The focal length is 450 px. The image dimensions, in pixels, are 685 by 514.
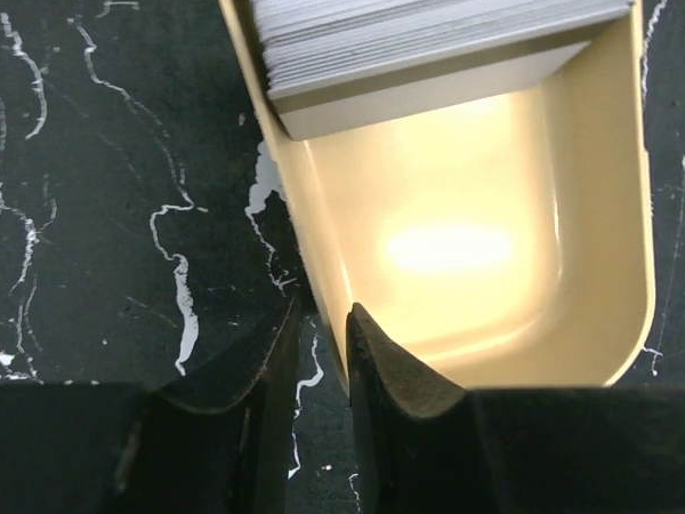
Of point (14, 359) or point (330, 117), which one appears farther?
point (14, 359)

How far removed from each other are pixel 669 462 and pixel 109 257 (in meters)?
0.18

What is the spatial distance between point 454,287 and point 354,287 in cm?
3.9

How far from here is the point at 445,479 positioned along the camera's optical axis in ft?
0.13

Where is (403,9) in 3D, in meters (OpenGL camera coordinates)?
(0.013, 0.054, -0.098)

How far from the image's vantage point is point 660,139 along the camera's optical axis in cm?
16.8

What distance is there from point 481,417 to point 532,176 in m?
0.15

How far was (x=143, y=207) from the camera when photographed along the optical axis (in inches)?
6.54

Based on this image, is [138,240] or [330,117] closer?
[330,117]

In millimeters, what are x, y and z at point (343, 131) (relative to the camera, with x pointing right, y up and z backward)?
(0, 44, -156)

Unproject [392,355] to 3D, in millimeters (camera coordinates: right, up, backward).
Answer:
(11, -21, -97)

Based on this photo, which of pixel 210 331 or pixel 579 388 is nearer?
pixel 579 388

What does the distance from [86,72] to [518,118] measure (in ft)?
0.50

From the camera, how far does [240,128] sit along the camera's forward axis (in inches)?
6.25

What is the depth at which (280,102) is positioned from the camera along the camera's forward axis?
0.11 m

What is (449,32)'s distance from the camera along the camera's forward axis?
100 mm

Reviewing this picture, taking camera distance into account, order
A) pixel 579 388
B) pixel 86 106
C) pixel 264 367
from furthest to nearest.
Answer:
1. pixel 86 106
2. pixel 264 367
3. pixel 579 388

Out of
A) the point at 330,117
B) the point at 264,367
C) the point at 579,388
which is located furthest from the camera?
the point at 330,117

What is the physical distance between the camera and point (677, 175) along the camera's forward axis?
173 mm

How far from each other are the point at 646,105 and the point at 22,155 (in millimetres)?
228

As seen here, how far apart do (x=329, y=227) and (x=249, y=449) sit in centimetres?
11.1

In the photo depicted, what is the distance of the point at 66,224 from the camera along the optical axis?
167 mm

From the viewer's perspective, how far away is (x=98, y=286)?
17.5 cm
